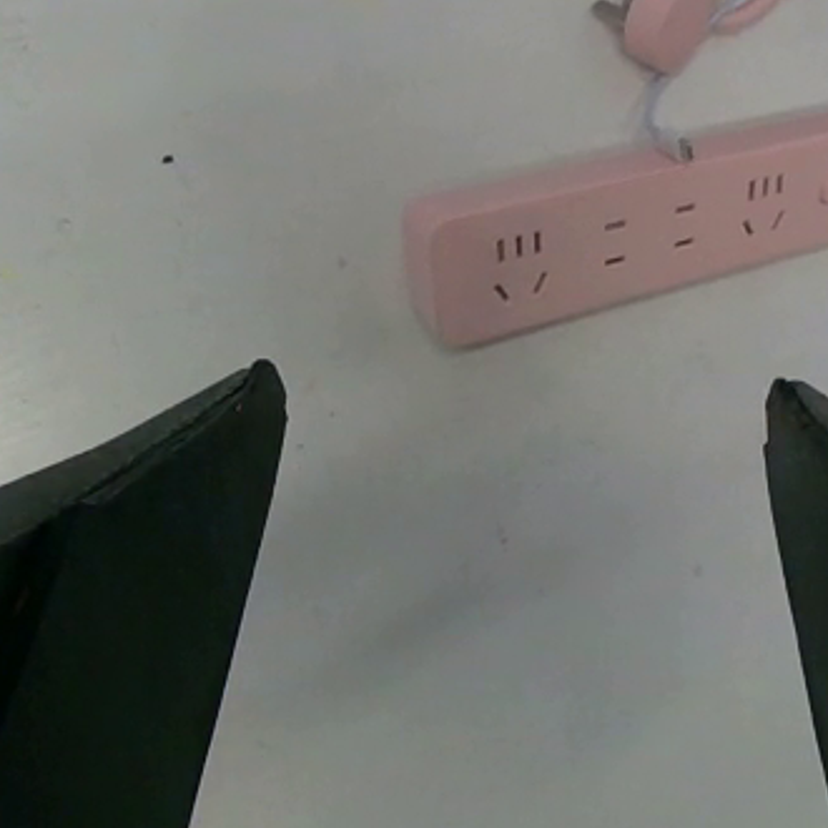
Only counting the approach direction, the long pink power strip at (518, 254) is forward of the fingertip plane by 4.8 inches.
